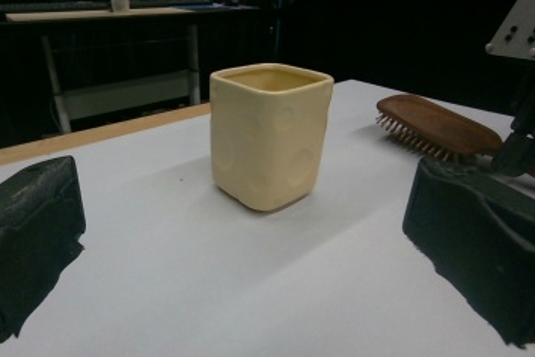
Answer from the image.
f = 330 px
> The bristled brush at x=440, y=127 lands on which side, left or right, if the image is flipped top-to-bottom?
right
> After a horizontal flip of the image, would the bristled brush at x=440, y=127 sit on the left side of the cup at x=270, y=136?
yes
